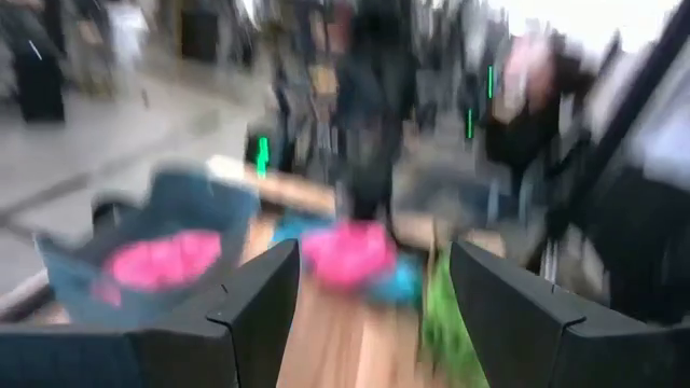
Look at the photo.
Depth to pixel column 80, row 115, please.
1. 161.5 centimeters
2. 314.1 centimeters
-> 2
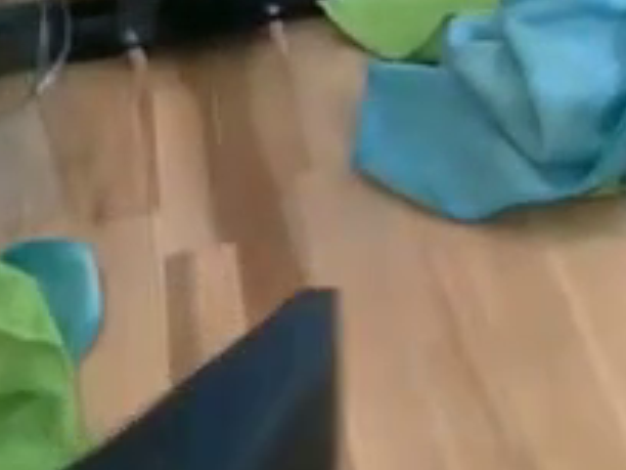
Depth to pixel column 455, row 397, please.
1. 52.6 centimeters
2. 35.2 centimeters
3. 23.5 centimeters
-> 1
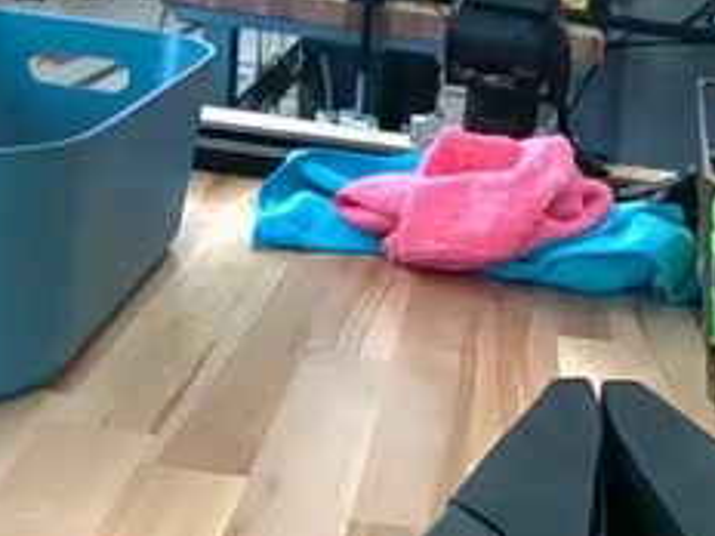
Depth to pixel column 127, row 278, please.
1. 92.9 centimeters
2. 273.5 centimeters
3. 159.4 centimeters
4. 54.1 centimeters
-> 4
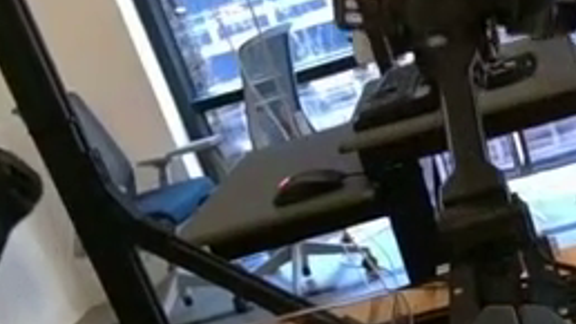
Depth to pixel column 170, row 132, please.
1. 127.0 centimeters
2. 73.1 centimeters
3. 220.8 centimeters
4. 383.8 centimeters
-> 4
